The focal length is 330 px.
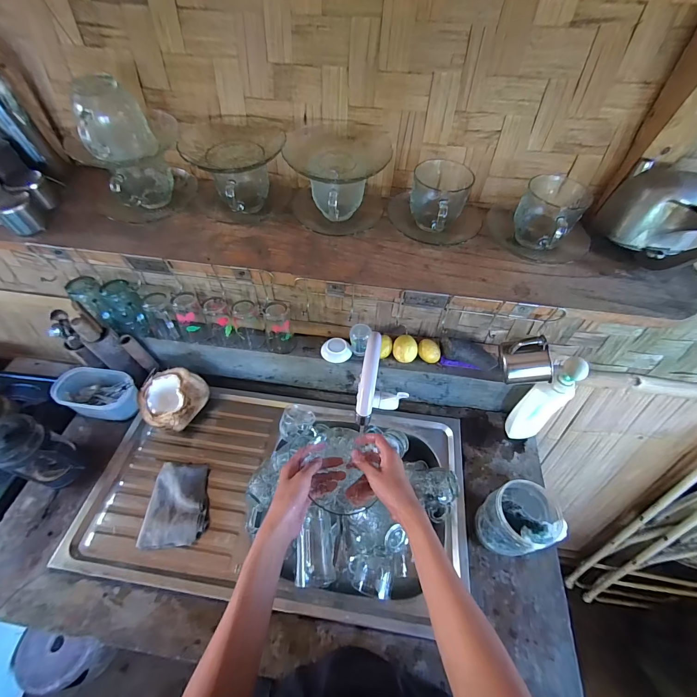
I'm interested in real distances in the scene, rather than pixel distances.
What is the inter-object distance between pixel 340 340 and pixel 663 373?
2.348 feet

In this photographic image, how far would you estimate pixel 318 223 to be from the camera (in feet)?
1.587

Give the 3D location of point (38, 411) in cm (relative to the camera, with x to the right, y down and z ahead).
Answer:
(-77.2, 15.6, 81.2)

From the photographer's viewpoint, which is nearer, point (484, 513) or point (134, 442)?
point (484, 513)

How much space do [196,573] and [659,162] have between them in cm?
97.1

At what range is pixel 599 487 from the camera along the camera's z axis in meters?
0.988

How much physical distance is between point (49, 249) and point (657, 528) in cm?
156.0

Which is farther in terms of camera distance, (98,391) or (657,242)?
(98,391)

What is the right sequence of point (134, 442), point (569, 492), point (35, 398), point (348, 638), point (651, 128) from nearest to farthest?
point (651, 128), point (348, 638), point (134, 442), point (35, 398), point (569, 492)

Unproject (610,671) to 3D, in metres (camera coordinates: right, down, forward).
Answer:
(0.912, 1.123, 1.133)

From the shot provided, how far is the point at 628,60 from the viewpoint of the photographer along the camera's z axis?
15.52 inches

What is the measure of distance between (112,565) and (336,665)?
44.4 cm

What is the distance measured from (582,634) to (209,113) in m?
1.914

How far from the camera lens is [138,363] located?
78.0 centimetres

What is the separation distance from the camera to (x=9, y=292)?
2.685 ft

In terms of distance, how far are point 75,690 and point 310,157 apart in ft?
6.116

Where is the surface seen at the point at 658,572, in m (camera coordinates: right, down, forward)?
(1.074, 0.777, 1.128)

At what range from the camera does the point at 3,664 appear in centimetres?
102.4

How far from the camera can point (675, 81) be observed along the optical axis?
39.1 cm

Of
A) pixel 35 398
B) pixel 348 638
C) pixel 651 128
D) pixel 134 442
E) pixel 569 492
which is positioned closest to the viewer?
pixel 651 128

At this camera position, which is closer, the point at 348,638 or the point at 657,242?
the point at 657,242

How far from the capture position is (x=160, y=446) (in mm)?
750

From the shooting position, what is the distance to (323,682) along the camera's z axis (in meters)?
0.436
